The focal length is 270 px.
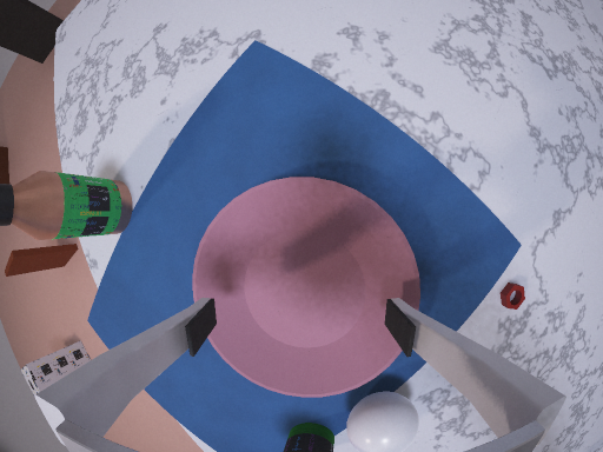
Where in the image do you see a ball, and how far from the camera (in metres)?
[383, 423], 0.139 metres

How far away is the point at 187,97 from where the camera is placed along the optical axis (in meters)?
0.21

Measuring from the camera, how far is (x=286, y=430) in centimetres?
20.1

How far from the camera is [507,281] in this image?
166mm

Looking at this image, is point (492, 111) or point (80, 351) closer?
point (492, 111)

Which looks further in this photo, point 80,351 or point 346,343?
point 80,351

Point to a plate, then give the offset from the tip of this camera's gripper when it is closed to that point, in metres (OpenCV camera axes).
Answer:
[305,285], offset (0.003, -0.010, 0.036)

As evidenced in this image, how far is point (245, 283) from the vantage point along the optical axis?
19.7 cm

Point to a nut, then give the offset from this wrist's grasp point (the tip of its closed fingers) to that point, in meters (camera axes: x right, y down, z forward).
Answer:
[516,298], offset (0.177, 0.006, 0.008)

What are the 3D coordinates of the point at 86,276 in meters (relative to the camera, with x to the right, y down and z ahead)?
(-1.338, 0.312, 1.251)

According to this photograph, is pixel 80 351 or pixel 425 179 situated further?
pixel 80 351

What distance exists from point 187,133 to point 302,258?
0.14 metres

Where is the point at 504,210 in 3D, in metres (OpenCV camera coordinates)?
(0.160, -0.013, 0.166)

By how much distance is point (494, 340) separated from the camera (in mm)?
169

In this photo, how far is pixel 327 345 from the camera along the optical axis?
18.7 centimetres

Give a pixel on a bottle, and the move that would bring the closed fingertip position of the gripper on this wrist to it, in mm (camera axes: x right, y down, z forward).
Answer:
[65,206], offset (-176, -68, -11)

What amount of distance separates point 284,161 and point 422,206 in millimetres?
106

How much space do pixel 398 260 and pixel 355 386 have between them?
0.10m

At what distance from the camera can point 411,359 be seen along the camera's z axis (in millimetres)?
181

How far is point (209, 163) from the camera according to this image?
0.669 ft

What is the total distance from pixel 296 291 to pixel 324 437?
14.0 cm
